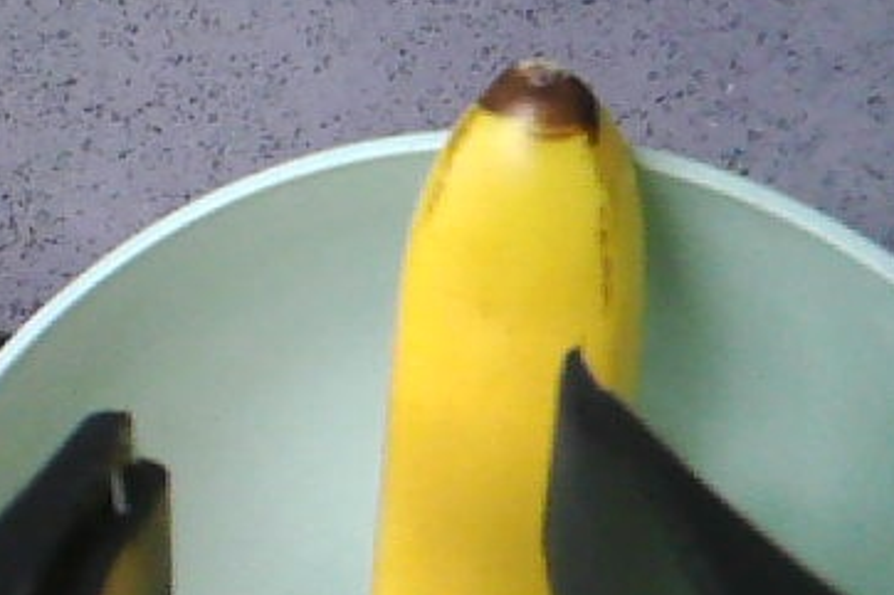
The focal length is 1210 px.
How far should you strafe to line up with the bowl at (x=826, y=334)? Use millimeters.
Roughly 74 mm right.
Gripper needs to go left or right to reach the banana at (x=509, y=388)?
Right, as far as I can tell.
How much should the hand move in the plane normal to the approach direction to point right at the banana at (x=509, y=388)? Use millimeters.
It's 23 mm right and 23 mm down in the gripper's frame.
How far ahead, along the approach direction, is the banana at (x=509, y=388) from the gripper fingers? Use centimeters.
The banana at (x=509, y=388) is 5.7 cm ahead.
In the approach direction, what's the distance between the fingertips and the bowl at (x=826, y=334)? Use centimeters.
That'd be 7.2 cm.
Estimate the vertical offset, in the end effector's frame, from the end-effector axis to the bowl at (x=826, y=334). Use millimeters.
The up/down move of the end effector in its own frame that lines it up with the bowl at (x=826, y=334) is 22 mm down.
